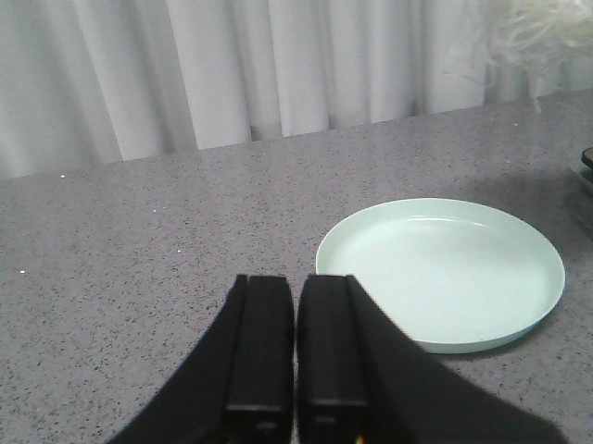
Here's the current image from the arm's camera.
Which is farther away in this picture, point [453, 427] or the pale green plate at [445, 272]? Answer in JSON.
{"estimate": "pale green plate at [445, 272]"}
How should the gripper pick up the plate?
Pinch it by the raised rim and keep it level while lifting.
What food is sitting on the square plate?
The plate is round rather than square, and there's no food on it.
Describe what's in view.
A black gripper is over a speckled grey surface with an empty pale mint plate on it, white pleated material behind, and a blurry pale thing at the top right.
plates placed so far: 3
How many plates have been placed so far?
3 plates
